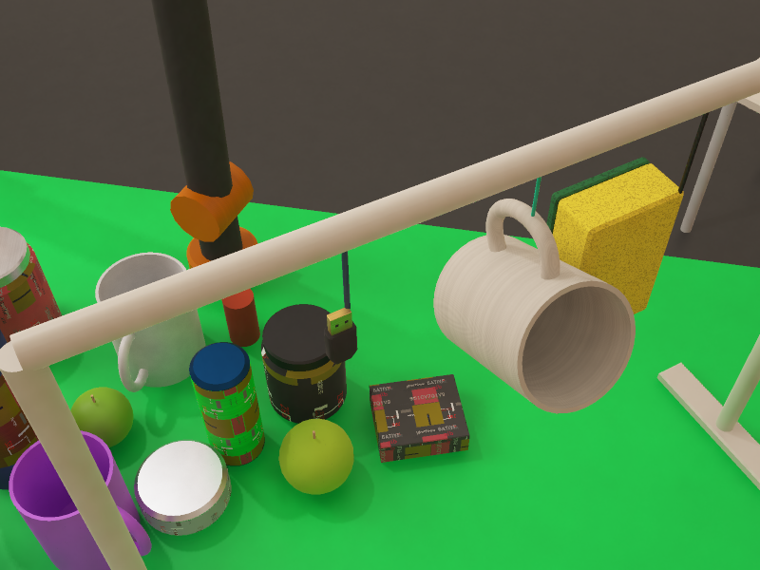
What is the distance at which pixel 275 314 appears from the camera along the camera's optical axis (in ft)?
2.759

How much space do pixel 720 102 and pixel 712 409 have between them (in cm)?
49.2

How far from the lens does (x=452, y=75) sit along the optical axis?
9.228ft

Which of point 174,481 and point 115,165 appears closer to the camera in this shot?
point 174,481

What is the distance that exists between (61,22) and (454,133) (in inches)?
57.82

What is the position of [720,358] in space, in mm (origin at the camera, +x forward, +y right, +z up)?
(930, 362, -78)

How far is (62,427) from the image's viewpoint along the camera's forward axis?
1.257 feet

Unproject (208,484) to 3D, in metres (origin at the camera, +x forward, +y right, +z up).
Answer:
(0.796, -0.156, -0.181)

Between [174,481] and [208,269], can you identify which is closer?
[208,269]

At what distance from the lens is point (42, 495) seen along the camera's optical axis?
0.777 metres

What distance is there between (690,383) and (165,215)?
0.640 m

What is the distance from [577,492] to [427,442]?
14.8cm

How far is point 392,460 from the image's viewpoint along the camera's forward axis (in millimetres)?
849

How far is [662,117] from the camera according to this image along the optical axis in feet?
1.464

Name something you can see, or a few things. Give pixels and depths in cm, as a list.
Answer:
- sponge (617, 226): 50.7 cm

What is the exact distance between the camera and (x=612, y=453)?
0.854m

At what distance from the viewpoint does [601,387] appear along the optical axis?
1.605 ft

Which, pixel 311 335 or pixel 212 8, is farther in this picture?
pixel 212 8
